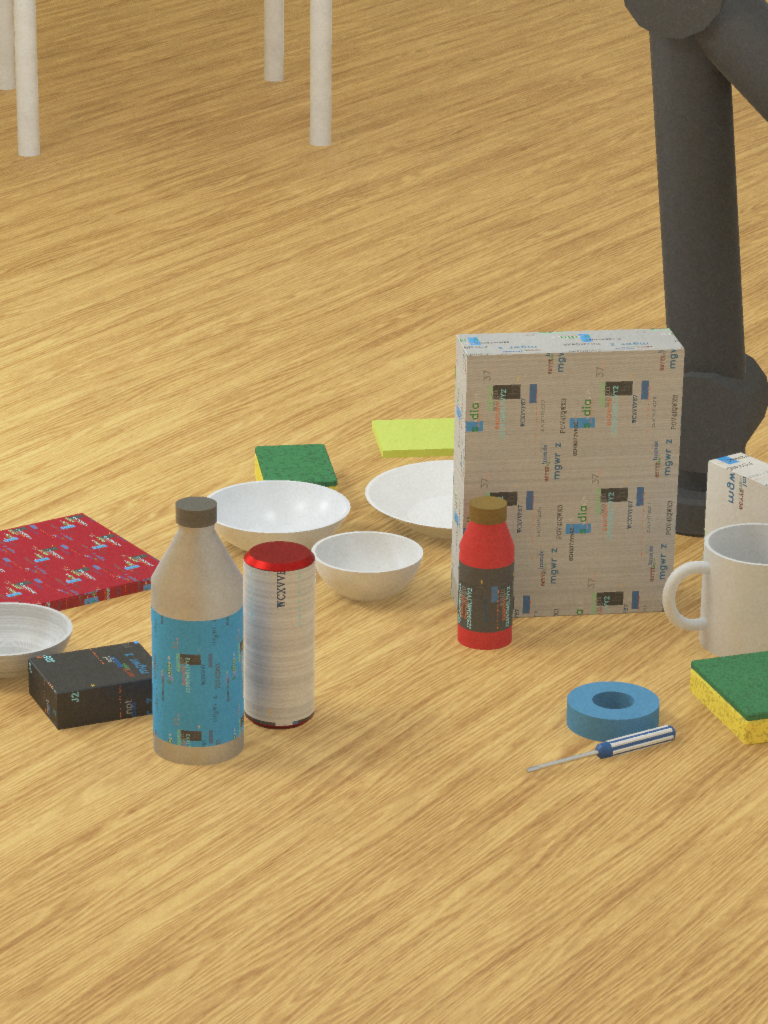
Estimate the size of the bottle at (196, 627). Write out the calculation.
Physical size ≈ 19.8 cm
Edge pixels: (195, 496), (199, 765)
Size in pixels = sqrt((199 - 195)^2 + (765 - 496)^2) = 269 px
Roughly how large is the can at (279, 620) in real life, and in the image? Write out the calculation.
Physical size ≈ 14.1 cm
Edge pixels: (279, 541), (279, 729)
Size in pixels = 729 - 541 = 188 px
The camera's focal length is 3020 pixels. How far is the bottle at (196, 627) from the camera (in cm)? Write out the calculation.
Distance from the camera = focal length * physical size / size in pixels = 3020 * 19.8 / 269 = 222.3 cm
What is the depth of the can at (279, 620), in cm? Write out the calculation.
Distance from the camera = focal length * physical size / size in pixels = 3020 * 14.1 / 188 = 226.5 cm
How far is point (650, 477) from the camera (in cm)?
243.6
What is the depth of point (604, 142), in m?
3.971
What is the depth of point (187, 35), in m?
4.564
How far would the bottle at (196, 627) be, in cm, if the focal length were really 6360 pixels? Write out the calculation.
Distance from the camera = focal length * physical size / size in pixels = 6360 * 19.8 / 269 = 468.1 cm
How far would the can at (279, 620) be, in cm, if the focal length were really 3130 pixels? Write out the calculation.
Distance from the camera = focal length * physical size / size in pixels = 3130 * 14.1 / 188 = 234.8 cm
